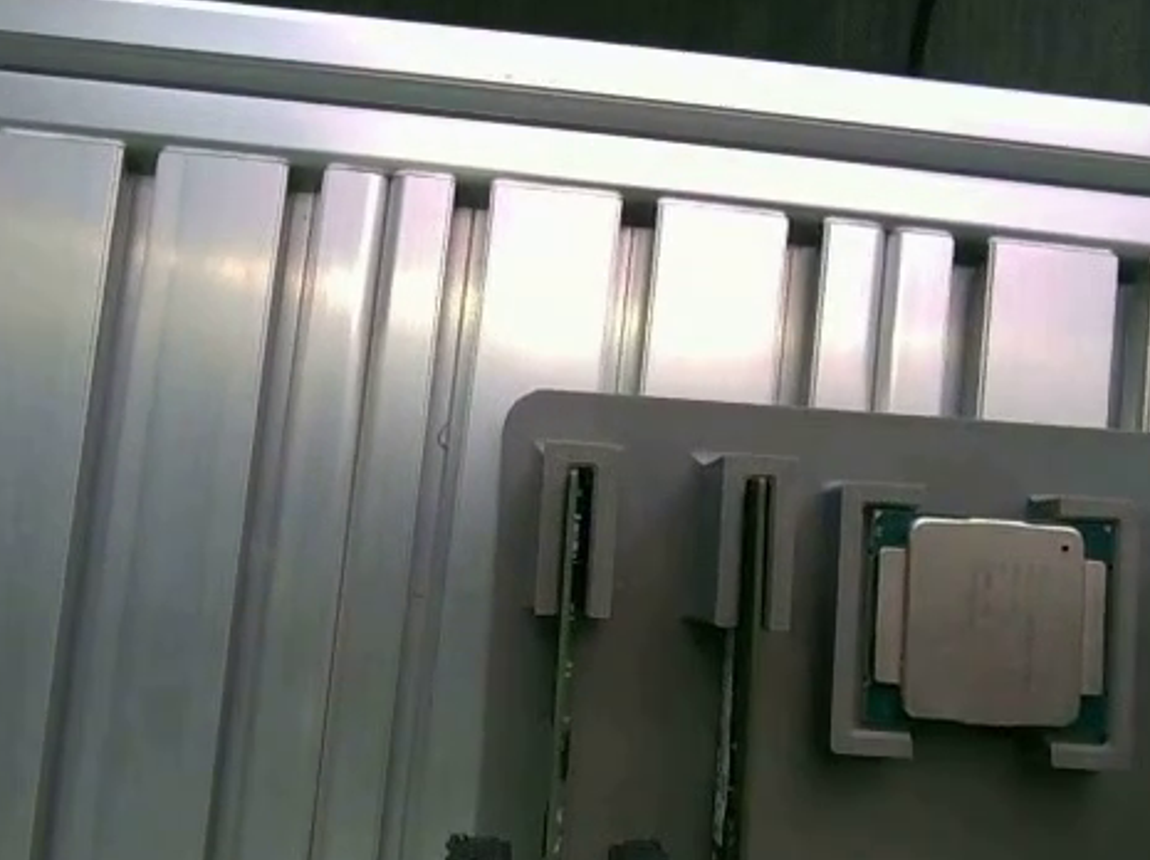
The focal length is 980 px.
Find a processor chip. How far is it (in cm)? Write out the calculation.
Location: (995, 586)
Endpoints: (991, 725), (999, 523)
Apparent size = √((999 − 991)² + (725 − 523)²) = 202 px
True size ≈ 4.3 cm
Depth = focal length × true size / apparent size = 980 × 4.3 / 202 = 20.9 cm
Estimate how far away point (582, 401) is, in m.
0.222
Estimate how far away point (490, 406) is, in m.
0.226
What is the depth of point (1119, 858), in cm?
21.4
